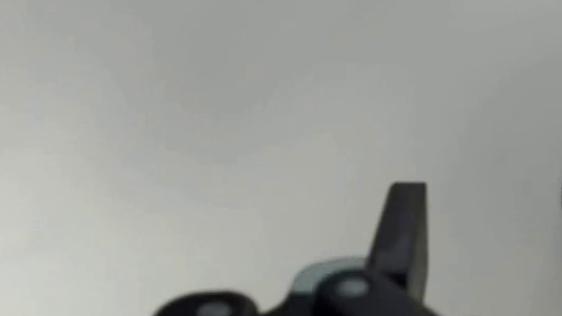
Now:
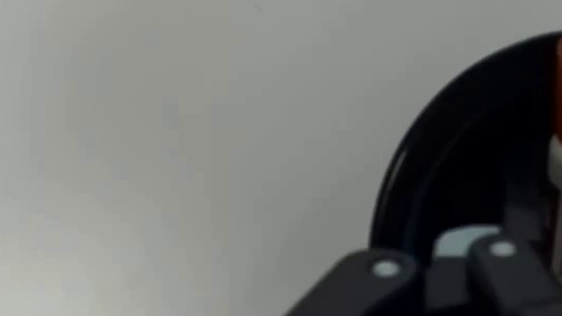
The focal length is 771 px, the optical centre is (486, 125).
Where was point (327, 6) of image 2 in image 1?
[529, 34]
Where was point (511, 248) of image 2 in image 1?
on the gripper
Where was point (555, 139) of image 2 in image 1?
out of view
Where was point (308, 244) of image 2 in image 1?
[513, 177]
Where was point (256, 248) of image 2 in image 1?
[483, 176]
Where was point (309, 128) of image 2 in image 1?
[516, 107]
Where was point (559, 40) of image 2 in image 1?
out of view
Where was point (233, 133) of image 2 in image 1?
[472, 106]
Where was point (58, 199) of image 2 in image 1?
[370, 136]
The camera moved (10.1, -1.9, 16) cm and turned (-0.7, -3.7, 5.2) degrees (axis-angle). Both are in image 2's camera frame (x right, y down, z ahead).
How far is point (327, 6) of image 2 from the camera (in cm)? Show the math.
Same point in image 1: (529, 34)
Lens distortion: small
Corrected for the turn = (529, 34) rotated by (0.7, 3.7, -5.2) degrees = (570, 18)
Shift in x = 570 - 327 = 243 px
Pixels from centre = 570 - 486 = 84 px
Depth = (focal length * move right - pixels from centre * move ahead) / shift = (771 * 10.1 - 84 * 16) / 243 = (7787.1 - 1344) / 243 = 6443.1 / 243 = 26.5 cm
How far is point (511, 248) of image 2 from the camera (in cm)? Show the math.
Same point in image 1: it moves with the camera, so can't triangulate
Estimated depth: about 12.6 cm
